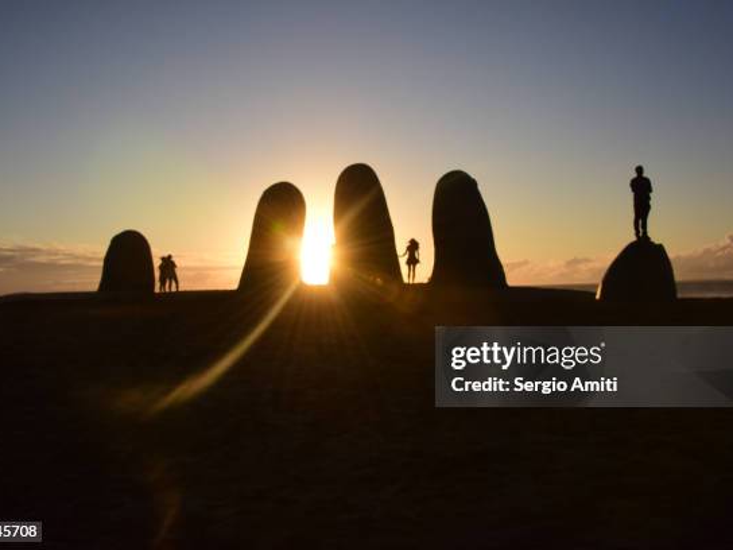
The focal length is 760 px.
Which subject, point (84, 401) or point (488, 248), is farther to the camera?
point (488, 248)

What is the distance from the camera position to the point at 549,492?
5627mm

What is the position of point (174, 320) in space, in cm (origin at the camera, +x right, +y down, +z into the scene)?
(-422, 99, 1664)

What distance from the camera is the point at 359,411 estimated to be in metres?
8.37

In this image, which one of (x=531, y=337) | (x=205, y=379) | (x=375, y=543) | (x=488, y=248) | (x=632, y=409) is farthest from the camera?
(x=488, y=248)

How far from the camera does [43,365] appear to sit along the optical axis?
1133cm

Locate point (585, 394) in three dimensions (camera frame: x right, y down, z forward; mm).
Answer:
(2543, 1385, 8831)

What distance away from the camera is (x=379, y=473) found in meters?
6.27

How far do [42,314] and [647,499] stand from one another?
1677 cm

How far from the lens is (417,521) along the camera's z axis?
519 cm

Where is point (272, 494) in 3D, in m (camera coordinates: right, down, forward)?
(-0.72, 1.69, 5.83)

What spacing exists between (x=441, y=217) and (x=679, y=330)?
1226 centimetres

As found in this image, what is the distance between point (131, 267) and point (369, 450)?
23916mm

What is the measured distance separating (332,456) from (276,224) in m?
18.7

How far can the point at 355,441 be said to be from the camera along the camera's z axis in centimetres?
725

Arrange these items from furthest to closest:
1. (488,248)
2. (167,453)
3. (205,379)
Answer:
(488,248), (205,379), (167,453)

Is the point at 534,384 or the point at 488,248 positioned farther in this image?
the point at 488,248

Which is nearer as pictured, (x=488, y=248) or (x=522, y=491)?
(x=522, y=491)

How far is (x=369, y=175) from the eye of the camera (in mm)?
24486

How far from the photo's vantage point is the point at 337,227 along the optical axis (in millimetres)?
24447

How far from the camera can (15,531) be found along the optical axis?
202 inches

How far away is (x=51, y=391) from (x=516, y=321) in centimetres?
913

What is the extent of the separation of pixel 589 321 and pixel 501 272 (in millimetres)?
8741
